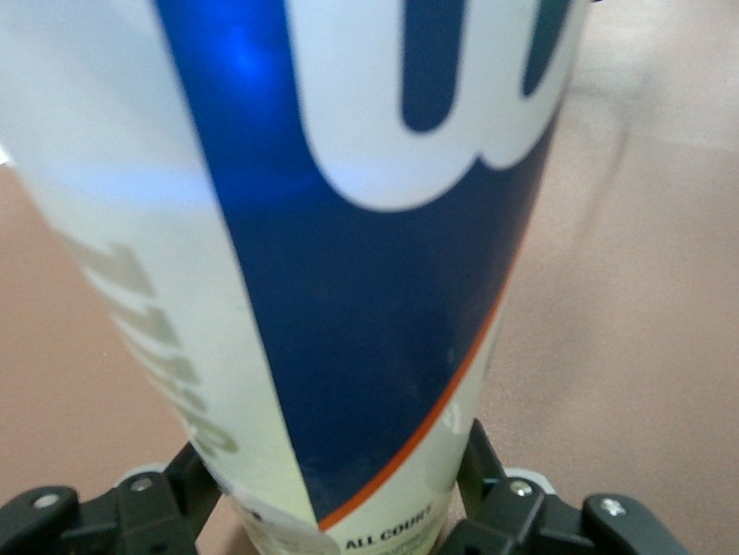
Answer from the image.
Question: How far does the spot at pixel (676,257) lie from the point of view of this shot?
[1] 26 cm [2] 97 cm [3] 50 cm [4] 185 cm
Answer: [1]

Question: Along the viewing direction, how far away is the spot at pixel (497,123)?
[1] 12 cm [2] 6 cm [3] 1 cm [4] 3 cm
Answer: [2]

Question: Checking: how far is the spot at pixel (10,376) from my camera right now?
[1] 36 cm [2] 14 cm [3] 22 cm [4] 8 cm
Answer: [3]

